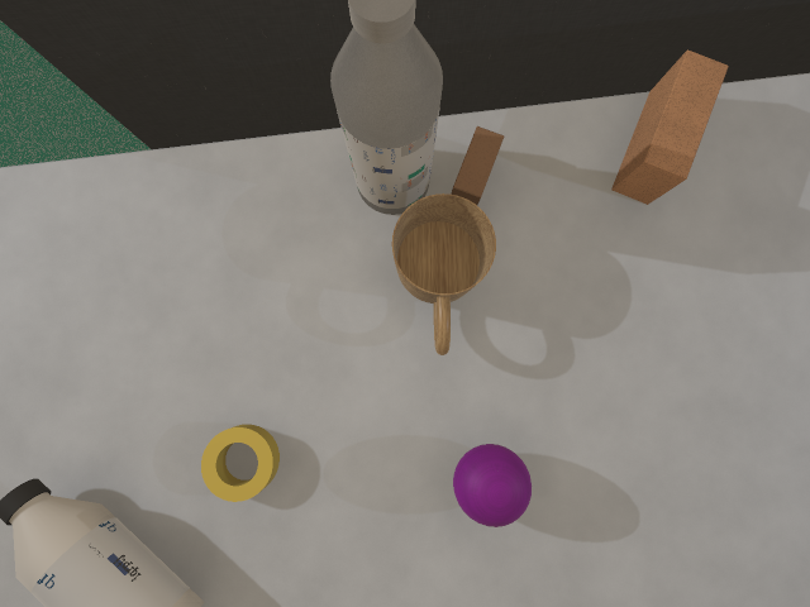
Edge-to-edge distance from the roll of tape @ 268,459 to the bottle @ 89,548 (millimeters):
58 millimetres
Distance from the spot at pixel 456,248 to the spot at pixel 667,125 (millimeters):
182 millimetres
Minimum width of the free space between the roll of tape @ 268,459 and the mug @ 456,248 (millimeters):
147 millimetres
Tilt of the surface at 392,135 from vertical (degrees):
1 deg
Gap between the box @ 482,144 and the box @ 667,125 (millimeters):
104 millimetres
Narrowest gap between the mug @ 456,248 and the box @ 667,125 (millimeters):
127 millimetres
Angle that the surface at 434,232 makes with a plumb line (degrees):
90 deg
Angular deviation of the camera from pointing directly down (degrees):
8 deg
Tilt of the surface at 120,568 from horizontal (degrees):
56 deg
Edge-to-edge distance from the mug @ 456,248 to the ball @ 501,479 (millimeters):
72 millimetres
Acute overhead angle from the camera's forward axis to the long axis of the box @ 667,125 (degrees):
23 deg
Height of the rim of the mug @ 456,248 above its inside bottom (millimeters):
55 millimetres
